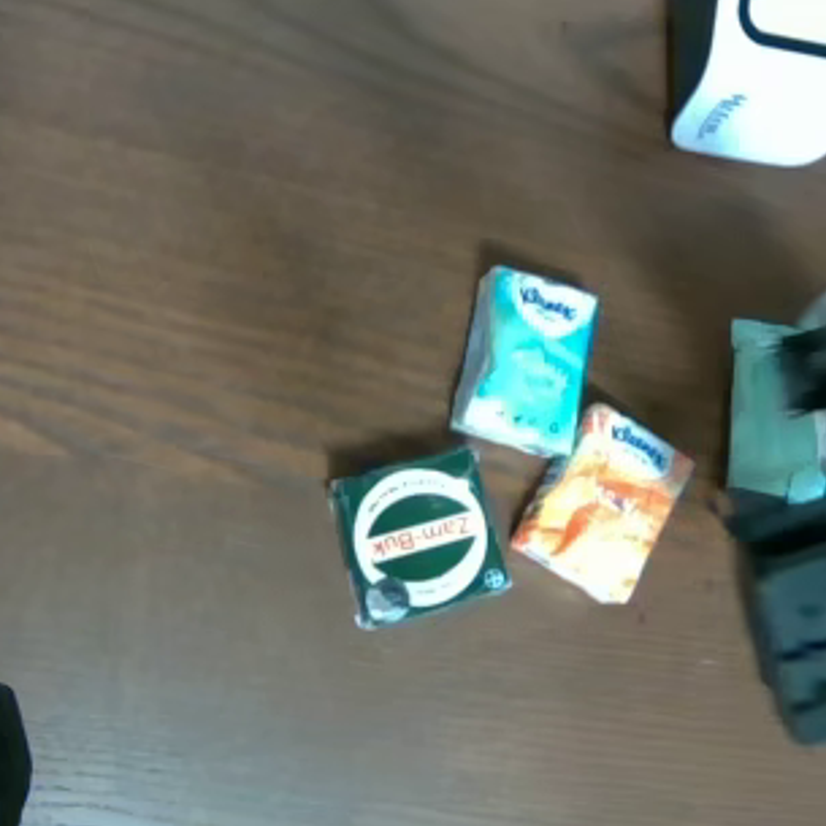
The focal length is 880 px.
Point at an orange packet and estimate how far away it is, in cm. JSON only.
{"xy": [589, 529], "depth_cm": 37.3}
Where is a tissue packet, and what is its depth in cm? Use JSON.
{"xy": [529, 342], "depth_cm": 37.9}
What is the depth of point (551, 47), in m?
0.450
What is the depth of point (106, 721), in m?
0.345
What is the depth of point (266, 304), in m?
0.391
